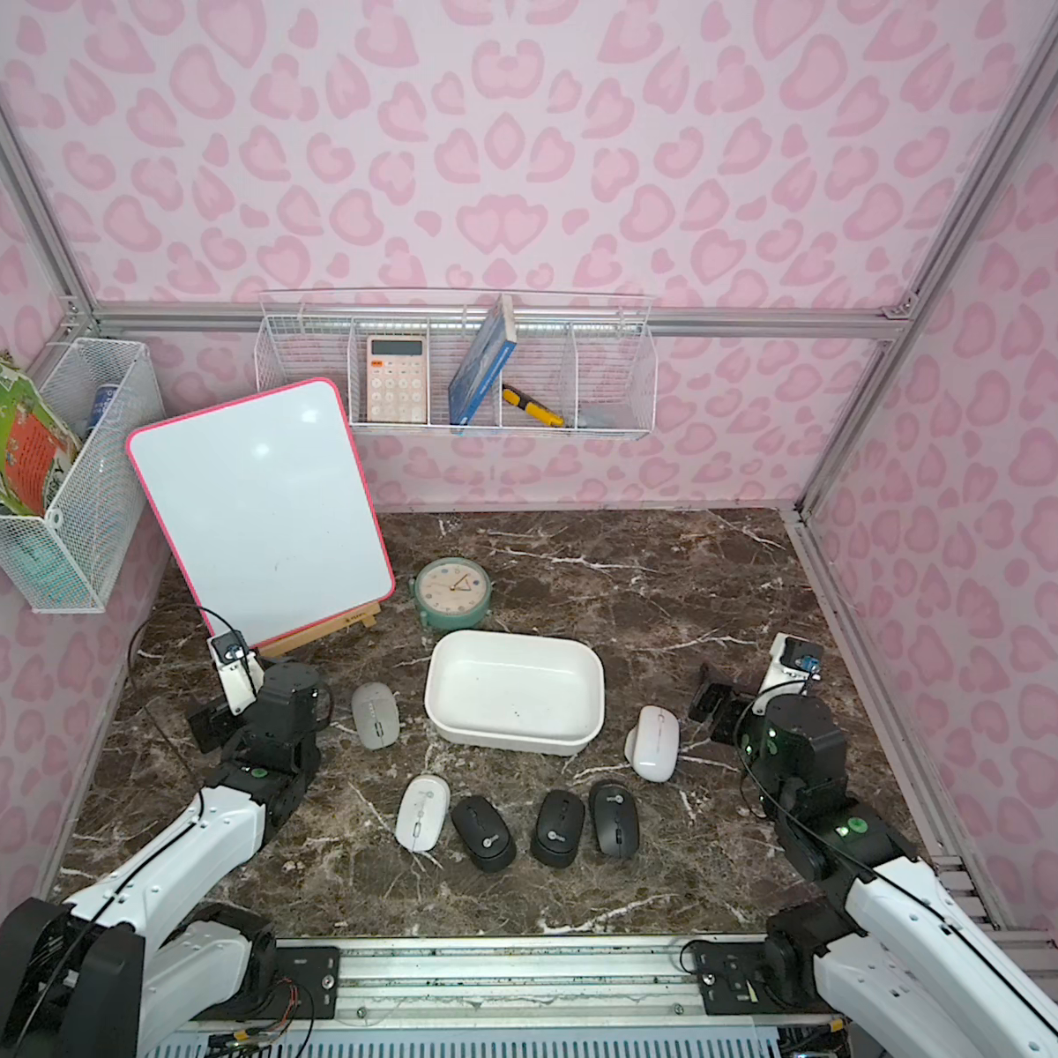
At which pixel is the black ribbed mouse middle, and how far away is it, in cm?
(614, 808), 85.5 cm
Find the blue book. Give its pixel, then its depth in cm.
(488, 360), 89.2 cm
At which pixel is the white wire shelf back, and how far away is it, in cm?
(440, 360), 101.0 cm
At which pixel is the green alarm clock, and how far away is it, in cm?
(451, 592), 107.4 cm
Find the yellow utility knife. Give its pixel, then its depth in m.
(517, 398), 0.999 m
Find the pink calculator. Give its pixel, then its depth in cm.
(397, 368), 96.5 cm
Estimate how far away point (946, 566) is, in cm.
94.0
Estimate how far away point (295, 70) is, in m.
0.764
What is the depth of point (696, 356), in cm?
103.8
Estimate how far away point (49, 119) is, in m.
0.786
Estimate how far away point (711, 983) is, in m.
0.741
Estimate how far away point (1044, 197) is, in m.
0.772
